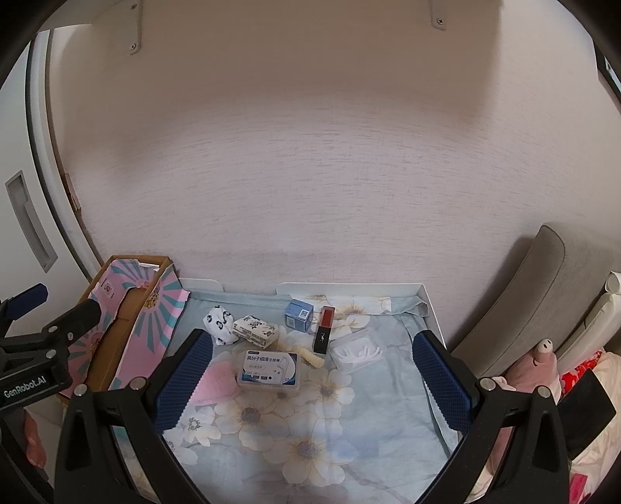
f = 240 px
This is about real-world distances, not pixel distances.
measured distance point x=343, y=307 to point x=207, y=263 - 26 centimetres
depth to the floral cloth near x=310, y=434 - 24 centimetres
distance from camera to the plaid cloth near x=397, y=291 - not in this picture
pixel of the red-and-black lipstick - x=324, y=330
